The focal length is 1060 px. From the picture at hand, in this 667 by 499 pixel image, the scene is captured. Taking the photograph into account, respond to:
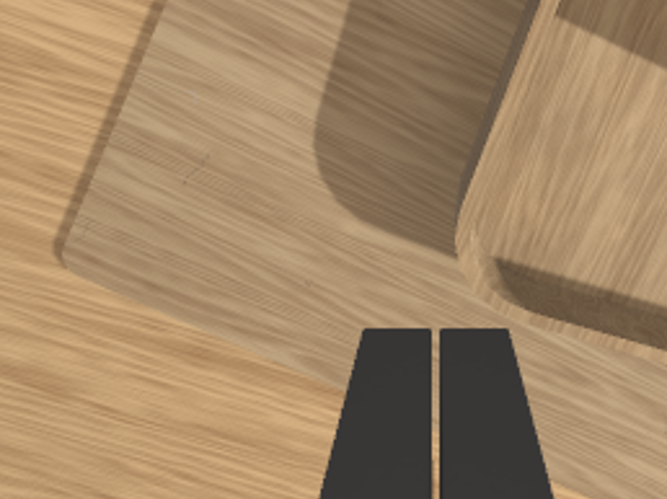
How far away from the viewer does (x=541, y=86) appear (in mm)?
382

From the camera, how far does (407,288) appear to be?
1.445 feet

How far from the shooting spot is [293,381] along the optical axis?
476 mm

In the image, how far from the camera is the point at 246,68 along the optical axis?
397 millimetres

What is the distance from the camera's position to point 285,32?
38.7 centimetres
